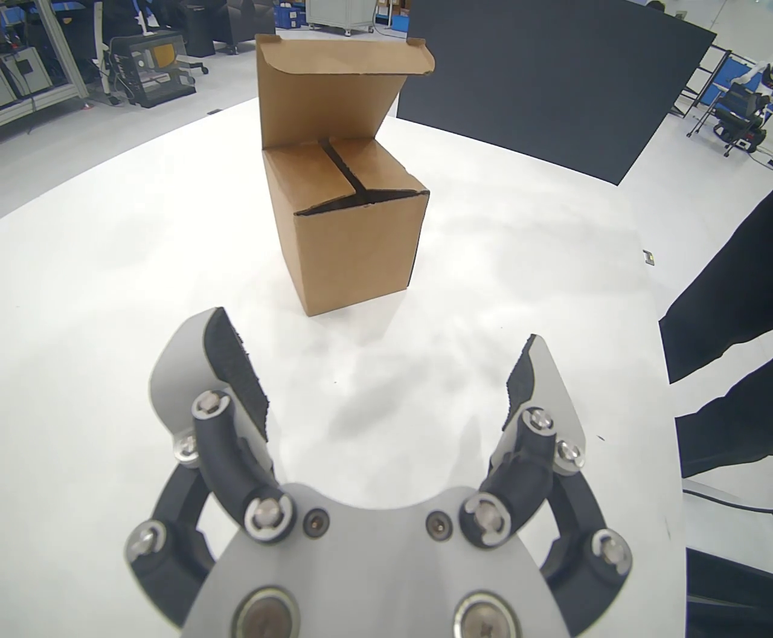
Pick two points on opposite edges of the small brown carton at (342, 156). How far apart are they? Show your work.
True span ≈ 14.9 cm
Edges: (339, 309), (345, 39)
Apparent span = √((345 − 339)² + (309 − 39)²) = 270 px
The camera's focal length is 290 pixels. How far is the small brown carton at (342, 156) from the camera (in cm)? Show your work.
Depth = focal length × true span ÷ apparent span = 290 × 14.9 ÷ 270 = 16.0 cm
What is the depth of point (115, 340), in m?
0.184
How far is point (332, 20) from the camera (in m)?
4.509
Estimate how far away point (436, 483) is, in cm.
14.9
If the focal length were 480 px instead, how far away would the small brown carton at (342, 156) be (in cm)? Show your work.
Depth = focal length × true span ÷ apparent span = 480 × 14.9 ÷ 270 = 26.5 cm
